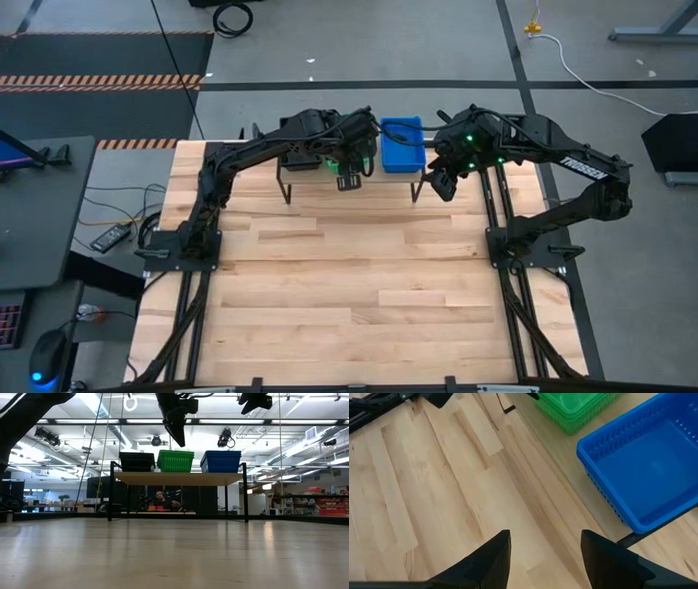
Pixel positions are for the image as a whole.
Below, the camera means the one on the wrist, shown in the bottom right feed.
Q: Q: in the gripper frame, how should the end effector translate to align with the blue basket seen at (x=659, y=461)? Round it. Answer in a sentence.
A: The alignment correction needed for the blue basket seen at (x=659, y=461) in the gripper's own frame is 15 cm right and 1 cm up.
Q: How far does the arm still need to advance before the fingertips are even with the blue basket seen at (x=659, y=461)? Round it. Answer in a sentence.
A: In the pointing direction, the distance still to close between the jaws and the blue basket seen at (x=659, y=461) is 17 cm.
